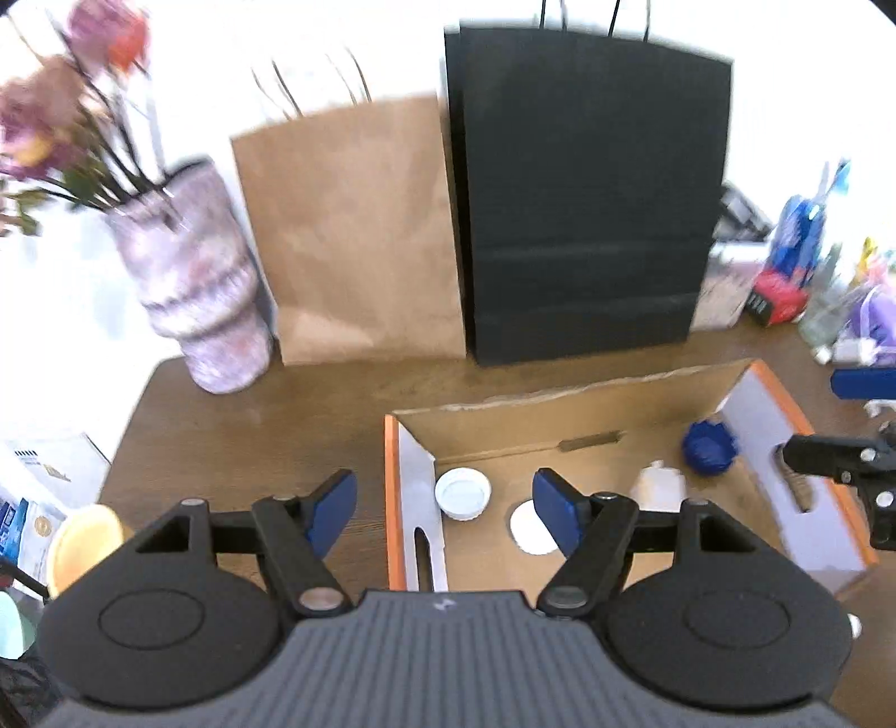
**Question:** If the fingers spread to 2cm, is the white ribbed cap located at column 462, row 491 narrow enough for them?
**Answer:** no

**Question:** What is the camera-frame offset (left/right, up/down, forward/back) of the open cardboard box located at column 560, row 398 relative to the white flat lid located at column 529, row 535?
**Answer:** 2.8cm right, 9.5cm up and 3.6cm forward

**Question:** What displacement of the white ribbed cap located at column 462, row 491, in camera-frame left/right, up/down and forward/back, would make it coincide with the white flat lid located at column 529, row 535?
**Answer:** 4.7cm right, 2.5cm down and 3.0cm back

